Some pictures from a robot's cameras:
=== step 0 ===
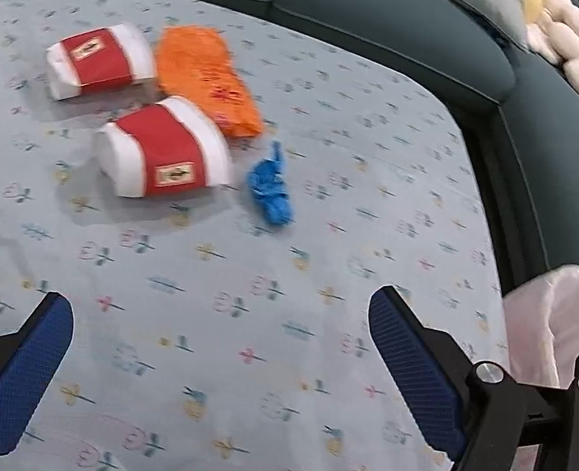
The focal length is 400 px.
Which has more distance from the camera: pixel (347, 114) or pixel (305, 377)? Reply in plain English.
The farther one is pixel (347, 114).
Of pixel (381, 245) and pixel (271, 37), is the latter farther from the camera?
Yes.
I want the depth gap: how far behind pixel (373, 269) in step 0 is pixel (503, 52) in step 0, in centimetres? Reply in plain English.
64 cm more distance.
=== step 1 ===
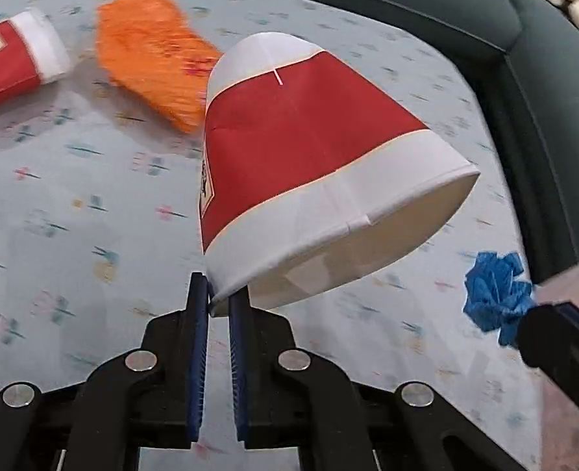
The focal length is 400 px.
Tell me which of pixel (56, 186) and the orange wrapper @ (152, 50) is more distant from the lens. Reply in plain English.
That's the orange wrapper @ (152, 50).
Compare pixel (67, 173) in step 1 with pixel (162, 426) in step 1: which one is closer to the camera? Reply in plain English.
Pixel (162, 426) in step 1.
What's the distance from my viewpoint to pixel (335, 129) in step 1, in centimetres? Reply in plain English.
Estimated at 11 cm.
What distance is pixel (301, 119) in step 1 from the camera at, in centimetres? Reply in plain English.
12 cm, roughly.
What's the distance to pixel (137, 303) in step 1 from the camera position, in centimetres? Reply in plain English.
That's 20 cm.
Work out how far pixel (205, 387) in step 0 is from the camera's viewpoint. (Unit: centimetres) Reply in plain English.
24 cm.
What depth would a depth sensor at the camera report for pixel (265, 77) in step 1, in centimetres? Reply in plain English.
The camera is 13 cm from pixel (265, 77) in step 1.
